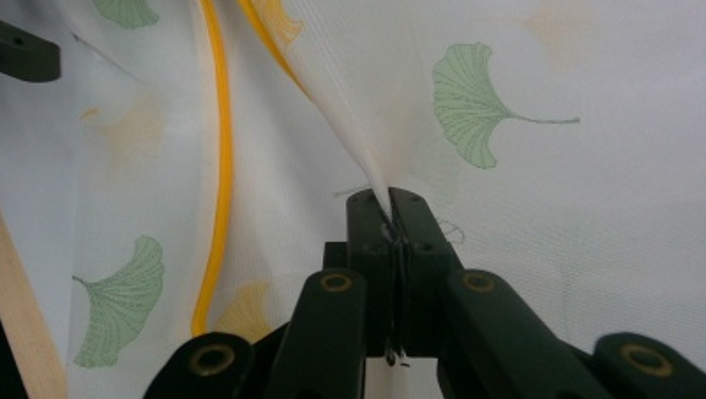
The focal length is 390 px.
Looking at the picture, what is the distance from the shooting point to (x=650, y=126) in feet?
0.573

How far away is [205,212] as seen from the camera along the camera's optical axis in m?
0.179

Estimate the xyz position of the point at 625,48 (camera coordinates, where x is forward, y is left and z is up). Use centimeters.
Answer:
(18.5, -13.2, 7.3)

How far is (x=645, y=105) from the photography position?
0.582 feet

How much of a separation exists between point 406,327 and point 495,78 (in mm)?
146

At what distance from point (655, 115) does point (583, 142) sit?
0.036 meters

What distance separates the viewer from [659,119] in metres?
0.175

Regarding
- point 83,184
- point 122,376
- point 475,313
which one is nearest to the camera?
point 475,313

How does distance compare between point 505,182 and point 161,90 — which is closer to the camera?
point 505,182

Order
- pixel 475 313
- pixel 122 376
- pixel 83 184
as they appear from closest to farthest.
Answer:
pixel 475 313
pixel 122 376
pixel 83 184

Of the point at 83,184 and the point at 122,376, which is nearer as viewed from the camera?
the point at 122,376

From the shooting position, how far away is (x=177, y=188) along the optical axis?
0.183 meters

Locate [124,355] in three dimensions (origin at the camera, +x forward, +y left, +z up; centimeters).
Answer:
(16.7, 10.0, -6.9)

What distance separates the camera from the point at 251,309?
0.171 meters

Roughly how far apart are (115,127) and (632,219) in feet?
0.814

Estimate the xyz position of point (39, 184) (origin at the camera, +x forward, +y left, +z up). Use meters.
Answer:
(0.191, 0.158, 0.008)

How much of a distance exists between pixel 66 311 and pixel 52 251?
3.1cm

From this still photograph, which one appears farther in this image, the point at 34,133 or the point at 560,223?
the point at 34,133

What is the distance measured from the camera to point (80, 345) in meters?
0.169

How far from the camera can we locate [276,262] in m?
0.174

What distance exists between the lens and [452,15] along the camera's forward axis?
0.196 m

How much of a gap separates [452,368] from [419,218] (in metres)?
0.036

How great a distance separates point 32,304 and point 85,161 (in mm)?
72
